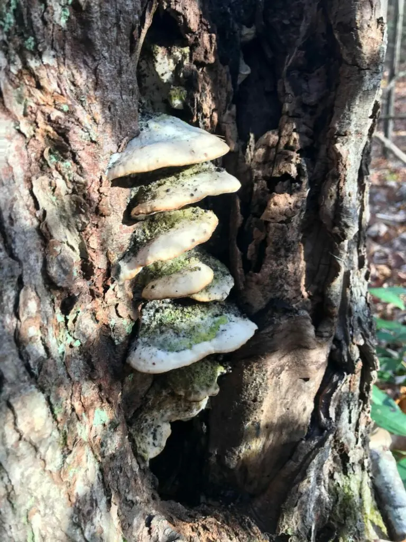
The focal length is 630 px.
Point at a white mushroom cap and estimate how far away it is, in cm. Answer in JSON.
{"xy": [186, 335], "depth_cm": 46.3}
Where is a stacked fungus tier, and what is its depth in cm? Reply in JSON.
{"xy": [177, 272], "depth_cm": 45.2}
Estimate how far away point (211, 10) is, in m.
0.489
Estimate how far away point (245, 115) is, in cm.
51.4
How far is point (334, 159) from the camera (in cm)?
49.2
